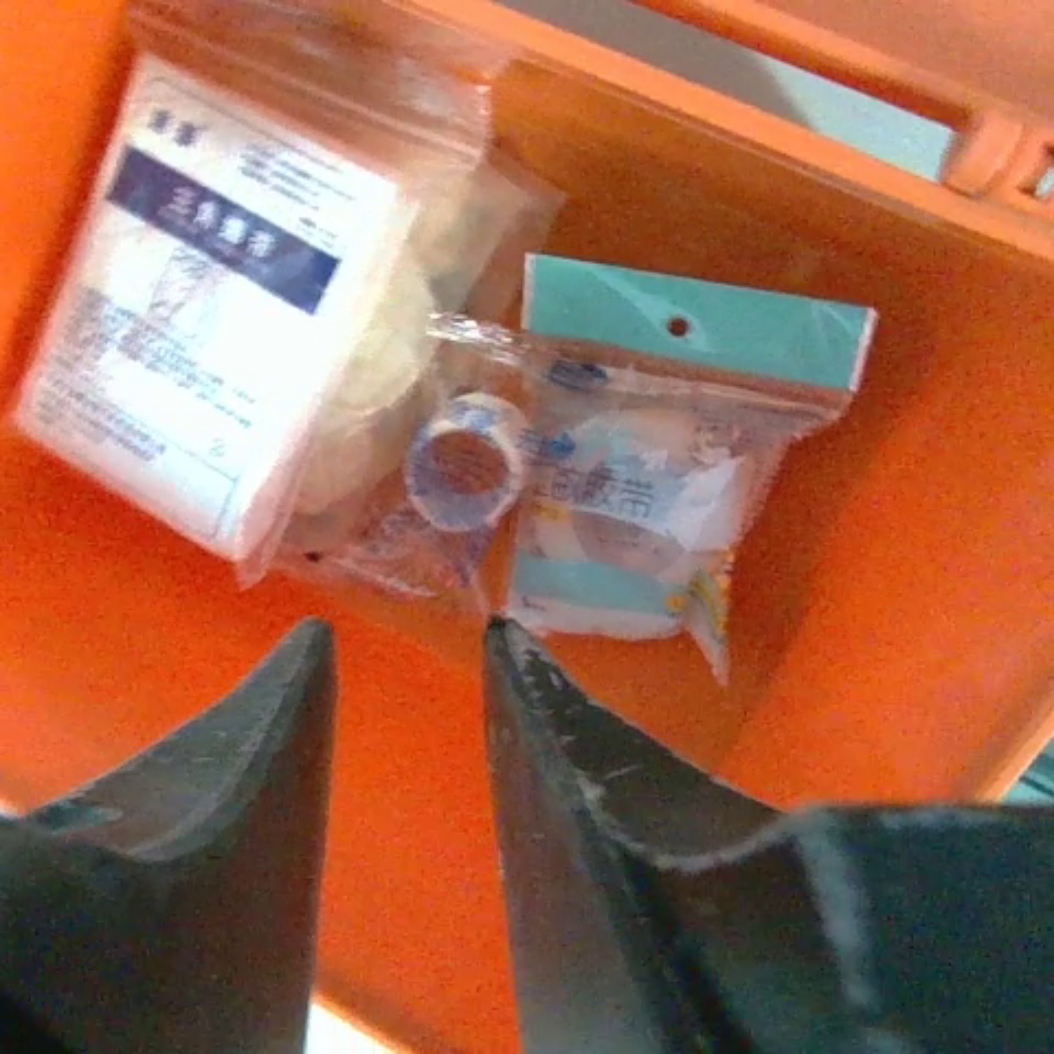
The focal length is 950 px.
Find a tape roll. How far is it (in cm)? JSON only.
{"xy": [464, 471], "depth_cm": 23.4}
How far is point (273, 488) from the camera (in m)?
0.212
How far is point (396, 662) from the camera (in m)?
0.256
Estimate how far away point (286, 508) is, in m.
0.218
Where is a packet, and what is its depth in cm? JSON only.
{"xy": [304, 115], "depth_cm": 20.0}
